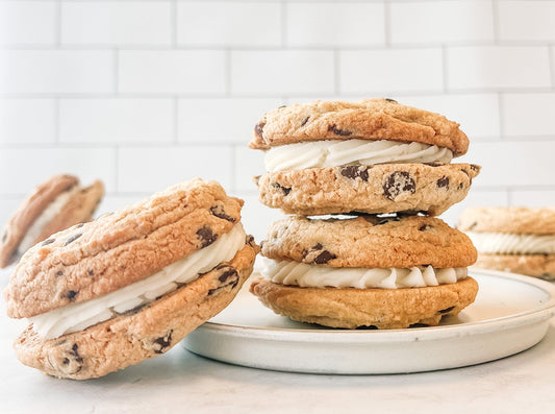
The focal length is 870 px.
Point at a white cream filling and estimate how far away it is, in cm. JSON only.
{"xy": [140, 288], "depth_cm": 28.4}
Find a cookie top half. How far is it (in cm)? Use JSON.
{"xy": [121, 247], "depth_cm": 28.0}
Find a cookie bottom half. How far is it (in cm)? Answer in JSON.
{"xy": [136, 326], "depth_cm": 28.0}
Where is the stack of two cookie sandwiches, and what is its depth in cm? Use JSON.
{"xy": [370, 214], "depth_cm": 34.1}
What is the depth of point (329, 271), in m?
0.33
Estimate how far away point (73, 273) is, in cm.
27.9
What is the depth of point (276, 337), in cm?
28.2
